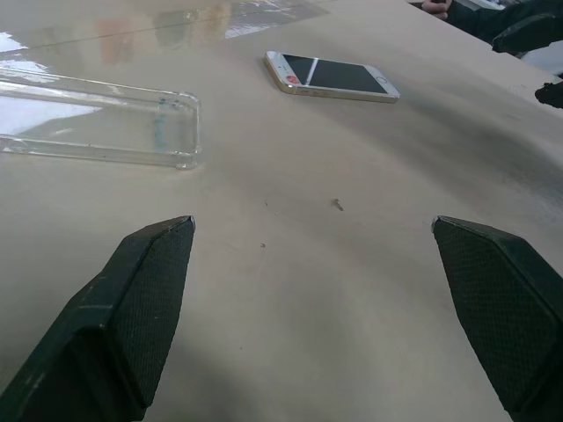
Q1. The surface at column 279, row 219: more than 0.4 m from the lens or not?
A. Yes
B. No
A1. B. No

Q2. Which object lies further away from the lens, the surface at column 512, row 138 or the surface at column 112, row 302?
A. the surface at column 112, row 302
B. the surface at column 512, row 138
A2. B. the surface at column 512, row 138

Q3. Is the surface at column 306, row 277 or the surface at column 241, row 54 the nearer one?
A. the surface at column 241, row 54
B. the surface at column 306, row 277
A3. B. the surface at column 306, row 277

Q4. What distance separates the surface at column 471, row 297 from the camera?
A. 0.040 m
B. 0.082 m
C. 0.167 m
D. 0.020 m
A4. B. 0.082 m

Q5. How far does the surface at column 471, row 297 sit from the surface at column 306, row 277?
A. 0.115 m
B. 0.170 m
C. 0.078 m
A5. C. 0.078 m

